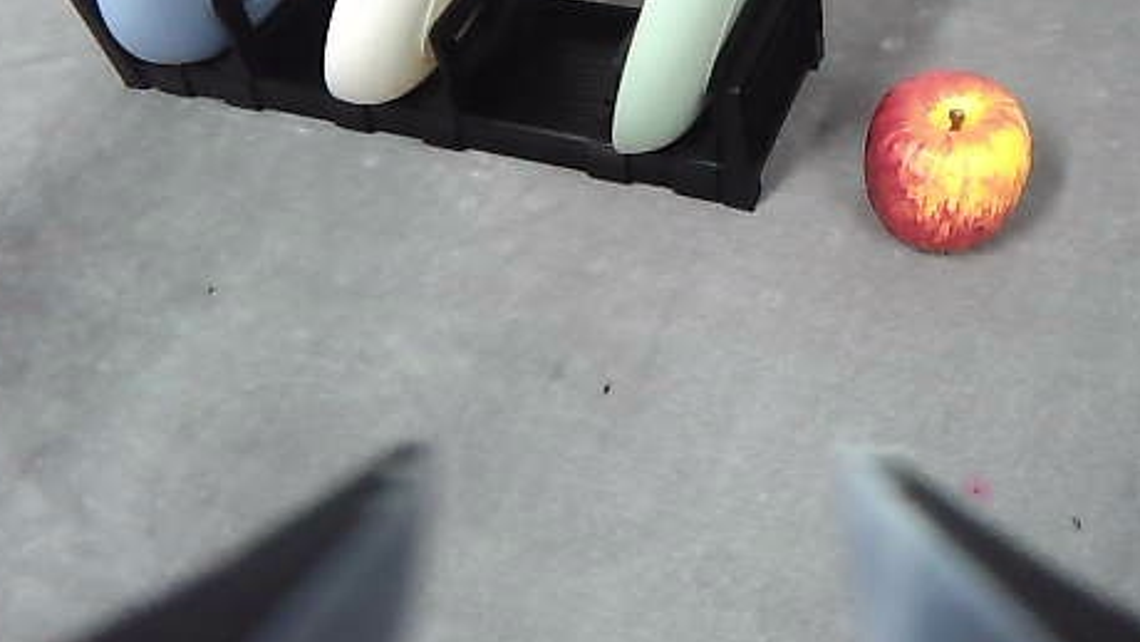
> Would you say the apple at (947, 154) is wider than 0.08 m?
no
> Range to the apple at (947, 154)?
approximately 0.460 m
